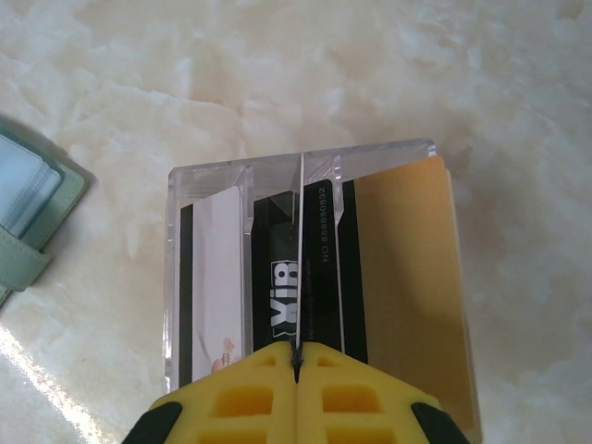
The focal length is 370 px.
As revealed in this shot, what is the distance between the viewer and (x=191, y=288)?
0.161 metres

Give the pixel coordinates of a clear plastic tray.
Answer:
(208, 176)

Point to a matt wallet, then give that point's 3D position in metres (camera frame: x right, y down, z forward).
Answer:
(32,254), at (-0.130, 0.014, 0.177)

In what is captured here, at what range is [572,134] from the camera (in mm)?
191

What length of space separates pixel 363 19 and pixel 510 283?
0.538 ft

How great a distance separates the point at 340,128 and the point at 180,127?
8.7 cm

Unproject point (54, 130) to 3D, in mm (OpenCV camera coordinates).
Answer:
(-134, -53, 200)

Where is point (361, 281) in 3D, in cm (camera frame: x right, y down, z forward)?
(2.2, 1.9, 12.5)

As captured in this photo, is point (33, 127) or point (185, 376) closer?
point (185, 376)

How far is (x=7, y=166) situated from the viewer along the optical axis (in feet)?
0.605

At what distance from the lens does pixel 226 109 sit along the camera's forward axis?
0.653 ft

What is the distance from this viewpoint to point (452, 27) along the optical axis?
0.205 meters

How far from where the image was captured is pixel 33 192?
0.183 metres

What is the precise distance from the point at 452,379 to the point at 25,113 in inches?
9.66

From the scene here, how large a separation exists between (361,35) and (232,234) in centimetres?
14.2

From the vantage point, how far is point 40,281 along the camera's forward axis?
18.5 centimetres

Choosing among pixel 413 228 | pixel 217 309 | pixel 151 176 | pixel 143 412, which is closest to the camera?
pixel 413 228

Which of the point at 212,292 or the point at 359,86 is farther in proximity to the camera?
the point at 359,86

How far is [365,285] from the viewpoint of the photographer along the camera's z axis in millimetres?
125
